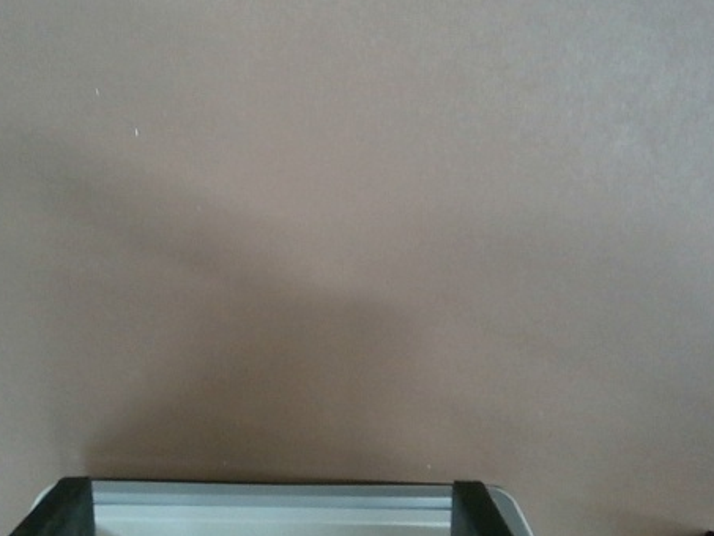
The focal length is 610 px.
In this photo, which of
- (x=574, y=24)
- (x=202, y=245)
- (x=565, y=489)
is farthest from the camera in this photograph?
(x=565, y=489)

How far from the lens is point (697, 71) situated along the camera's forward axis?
0.30 meters

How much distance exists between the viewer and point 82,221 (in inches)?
12.18

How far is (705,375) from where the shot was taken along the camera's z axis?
360mm

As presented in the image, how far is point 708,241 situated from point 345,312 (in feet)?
0.63

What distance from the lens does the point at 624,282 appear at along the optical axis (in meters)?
0.34

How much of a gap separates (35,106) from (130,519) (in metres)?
0.23

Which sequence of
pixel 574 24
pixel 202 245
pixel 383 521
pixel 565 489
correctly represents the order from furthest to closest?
pixel 565 489 → pixel 383 521 → pixel 202 245 → pixel 574 24

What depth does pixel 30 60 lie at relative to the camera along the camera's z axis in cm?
28.1

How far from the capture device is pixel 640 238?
0.33 metres

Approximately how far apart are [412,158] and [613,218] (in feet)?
0.36

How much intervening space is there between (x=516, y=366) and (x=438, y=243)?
8.8 cm

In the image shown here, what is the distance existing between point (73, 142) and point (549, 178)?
0.24 m

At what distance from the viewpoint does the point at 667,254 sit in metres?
0.33

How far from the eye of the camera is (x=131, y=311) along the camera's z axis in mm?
328

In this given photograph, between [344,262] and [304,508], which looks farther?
[304,508]

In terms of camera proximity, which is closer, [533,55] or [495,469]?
[533,55]

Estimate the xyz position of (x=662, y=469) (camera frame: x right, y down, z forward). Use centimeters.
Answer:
(18.6, 12.3, 38.2)

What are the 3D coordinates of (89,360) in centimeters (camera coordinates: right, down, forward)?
(-15.4, 5.3, 33.7)

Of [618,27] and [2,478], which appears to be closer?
[618,27]

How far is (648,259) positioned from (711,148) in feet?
0.20

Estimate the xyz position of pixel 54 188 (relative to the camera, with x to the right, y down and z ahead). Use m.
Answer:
(-0.155, -0.041, 0.303)

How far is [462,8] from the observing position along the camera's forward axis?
11.21 inches
